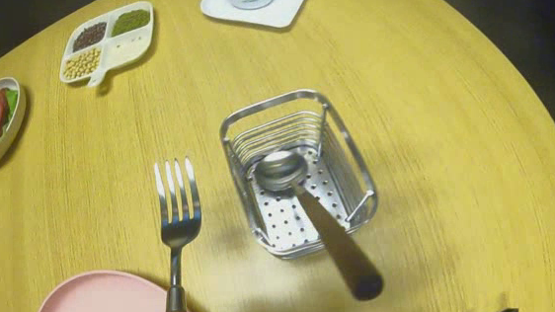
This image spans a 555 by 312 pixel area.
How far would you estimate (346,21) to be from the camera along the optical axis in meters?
0.38

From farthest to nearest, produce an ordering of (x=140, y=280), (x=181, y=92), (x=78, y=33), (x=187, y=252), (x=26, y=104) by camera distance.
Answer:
(x=78, y=33), (x=26, y=104), (x=181, y=92), (x=187, y=252), (x=140, y=280)

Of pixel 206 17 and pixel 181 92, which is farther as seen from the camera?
pixel 206 17

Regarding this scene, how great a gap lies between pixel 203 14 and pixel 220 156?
0.897 feet

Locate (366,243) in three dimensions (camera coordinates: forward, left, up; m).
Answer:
(0.252, -0.077, -0.077)

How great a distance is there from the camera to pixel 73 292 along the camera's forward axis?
9.08 inches

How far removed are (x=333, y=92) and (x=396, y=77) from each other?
79 millimetres

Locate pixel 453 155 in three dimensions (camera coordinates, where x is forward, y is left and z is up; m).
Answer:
(0.282, -0.174, 0.008)

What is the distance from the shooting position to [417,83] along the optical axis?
326mm

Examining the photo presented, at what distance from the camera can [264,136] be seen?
25.1 centimetres

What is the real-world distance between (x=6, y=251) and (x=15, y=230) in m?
0.03

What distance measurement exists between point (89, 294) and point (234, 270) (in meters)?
0.14

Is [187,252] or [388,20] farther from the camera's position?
[388,20]

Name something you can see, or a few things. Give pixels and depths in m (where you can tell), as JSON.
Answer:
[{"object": "fork", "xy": [178, 213]}, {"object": "spoon", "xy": [304, 203]}, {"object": "wooden table", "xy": [428, 90], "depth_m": 0.321}, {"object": "wire cutlery holder", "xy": [324, 129]}]

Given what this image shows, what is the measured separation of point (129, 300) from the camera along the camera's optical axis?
0.23 meters

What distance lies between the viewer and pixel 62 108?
1.237 feet

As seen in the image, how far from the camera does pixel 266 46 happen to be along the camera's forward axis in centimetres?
37.4

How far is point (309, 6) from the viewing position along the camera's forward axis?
40.6 cm
